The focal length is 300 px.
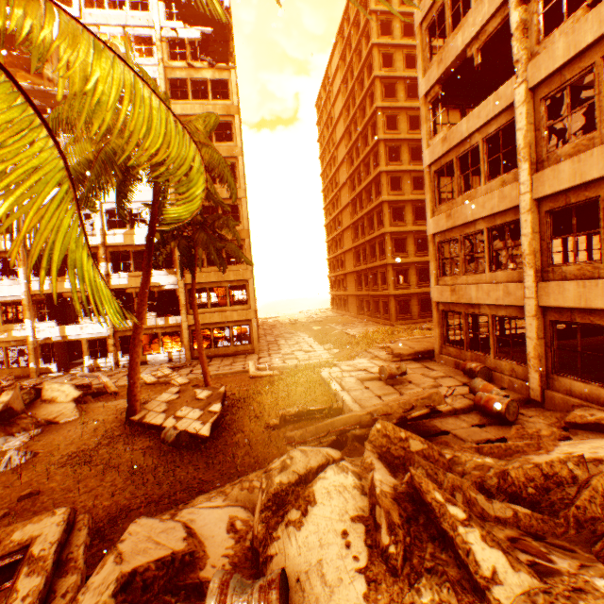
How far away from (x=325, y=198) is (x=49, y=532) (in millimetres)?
54464

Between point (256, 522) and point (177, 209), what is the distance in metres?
4.44

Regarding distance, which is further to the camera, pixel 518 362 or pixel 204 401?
pixel 204 401

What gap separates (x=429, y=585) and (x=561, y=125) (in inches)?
582

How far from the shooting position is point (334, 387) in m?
11.1

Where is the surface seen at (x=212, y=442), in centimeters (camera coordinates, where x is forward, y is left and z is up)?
(980, 289, -455)

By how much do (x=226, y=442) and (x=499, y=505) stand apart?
752cm

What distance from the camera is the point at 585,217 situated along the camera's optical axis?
45.3 ft

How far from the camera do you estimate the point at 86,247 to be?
2.45 meters

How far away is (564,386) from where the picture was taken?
8.15 metres

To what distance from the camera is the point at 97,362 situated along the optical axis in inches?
840

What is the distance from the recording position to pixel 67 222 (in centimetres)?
233

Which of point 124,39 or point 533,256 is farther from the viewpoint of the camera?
point 124,39

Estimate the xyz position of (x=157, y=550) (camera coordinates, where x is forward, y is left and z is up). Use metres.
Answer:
(4.03, 1.93, -3.32)

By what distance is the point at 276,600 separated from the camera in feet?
10.3

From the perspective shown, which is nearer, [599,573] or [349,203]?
[599,573]

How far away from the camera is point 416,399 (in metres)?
6.62

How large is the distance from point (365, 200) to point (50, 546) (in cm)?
3561

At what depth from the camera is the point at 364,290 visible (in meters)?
37.5

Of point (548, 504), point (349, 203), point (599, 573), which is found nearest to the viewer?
point (599, 573)

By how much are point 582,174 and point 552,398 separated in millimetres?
5860

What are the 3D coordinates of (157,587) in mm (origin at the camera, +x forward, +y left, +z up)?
(3758, 1803, -3552)

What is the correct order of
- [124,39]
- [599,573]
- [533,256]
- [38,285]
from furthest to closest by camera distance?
[124,39] > [38,285] > [533,256] > [599,573]
